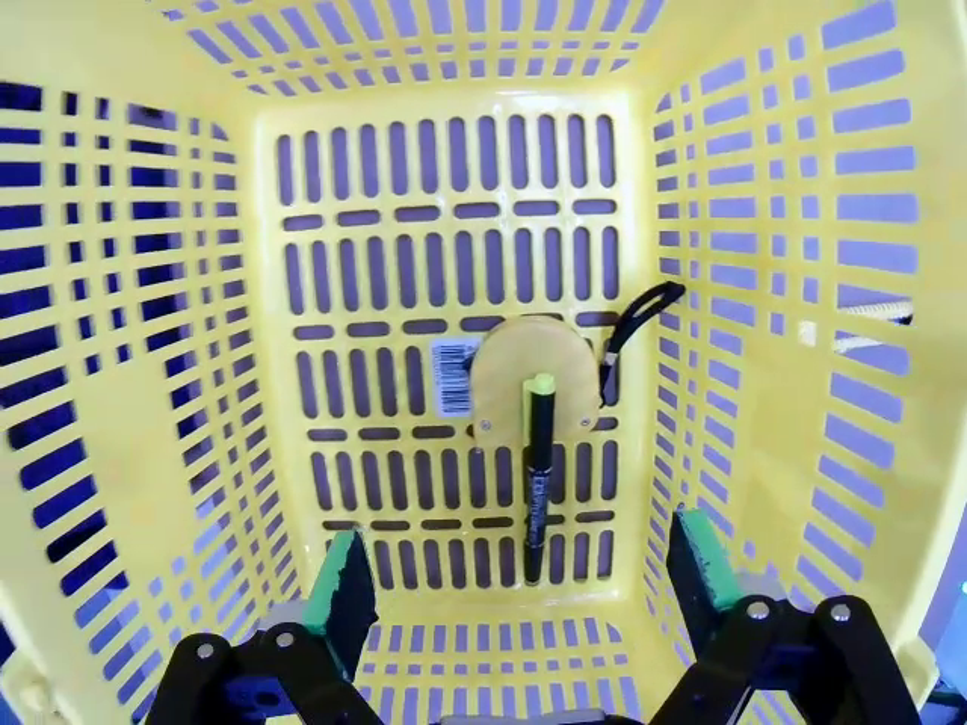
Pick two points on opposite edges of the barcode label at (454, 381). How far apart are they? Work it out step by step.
Physical size ≈ 3.8 cm
Edge pixels: (454, 340), (454, 416)
Size in pixels = 416 − 340 = 76 px
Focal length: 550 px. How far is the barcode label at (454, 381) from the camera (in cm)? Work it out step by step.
Depth = focal length × physical size / size in pixels = 550 × 3.8 / 76 = 27.5 cm
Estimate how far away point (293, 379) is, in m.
0.264
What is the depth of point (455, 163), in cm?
24.0
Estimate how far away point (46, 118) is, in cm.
11.0
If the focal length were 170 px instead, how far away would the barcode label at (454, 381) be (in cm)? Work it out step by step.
Depth = focal length × physical size / size in pixels = 170 × 3.8 / 76 = 8.5 cm
